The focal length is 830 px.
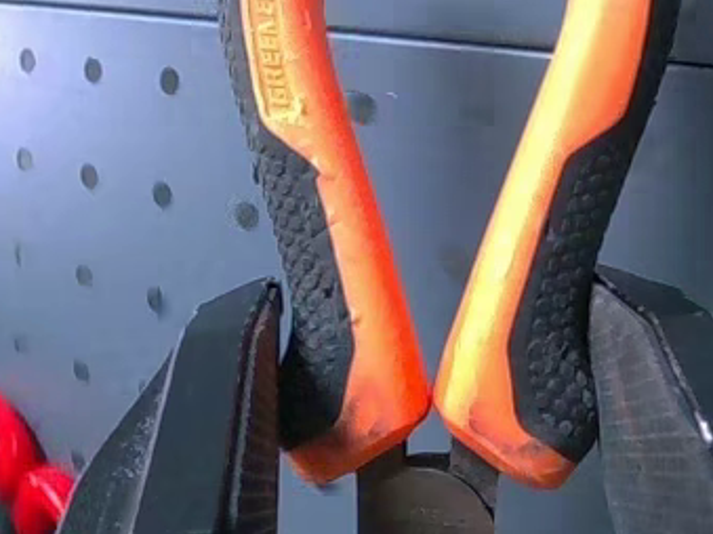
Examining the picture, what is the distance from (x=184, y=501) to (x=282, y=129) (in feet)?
0.13

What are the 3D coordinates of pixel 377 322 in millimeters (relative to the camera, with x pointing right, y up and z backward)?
(2, -6, -85)

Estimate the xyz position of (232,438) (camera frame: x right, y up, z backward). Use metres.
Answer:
(-0.010, -0.014, -0.070)

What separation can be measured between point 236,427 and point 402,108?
8.2cm

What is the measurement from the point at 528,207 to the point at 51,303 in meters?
0.15

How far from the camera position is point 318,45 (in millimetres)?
89

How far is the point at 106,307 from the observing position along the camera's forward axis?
19.1cm

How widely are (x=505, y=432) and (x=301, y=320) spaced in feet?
0.08

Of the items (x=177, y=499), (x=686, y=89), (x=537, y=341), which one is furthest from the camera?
(x=686, y=89)

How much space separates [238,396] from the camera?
0.07 metres

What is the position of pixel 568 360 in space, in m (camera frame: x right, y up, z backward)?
(0.022, -0.010, -0.086)

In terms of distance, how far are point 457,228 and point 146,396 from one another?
7.4cm

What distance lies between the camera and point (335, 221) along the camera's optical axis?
0.285ft

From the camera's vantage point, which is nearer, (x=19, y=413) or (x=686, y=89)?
(x=686, y=89)

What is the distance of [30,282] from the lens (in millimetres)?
206

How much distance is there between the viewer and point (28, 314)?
209 millimetres

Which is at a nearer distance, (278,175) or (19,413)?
(278,175)

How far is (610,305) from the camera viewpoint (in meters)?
0.08

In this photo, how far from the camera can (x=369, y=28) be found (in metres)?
0.14

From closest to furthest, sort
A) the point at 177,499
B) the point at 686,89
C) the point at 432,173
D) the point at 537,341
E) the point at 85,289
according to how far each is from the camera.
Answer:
1. the point at 177,499
2. the point at 537,341
3. the point at 686,89
4. the point at 432,173
5. the point at 85,289

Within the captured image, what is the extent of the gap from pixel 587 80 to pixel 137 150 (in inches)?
4.64

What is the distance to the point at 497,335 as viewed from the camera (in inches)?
3.35
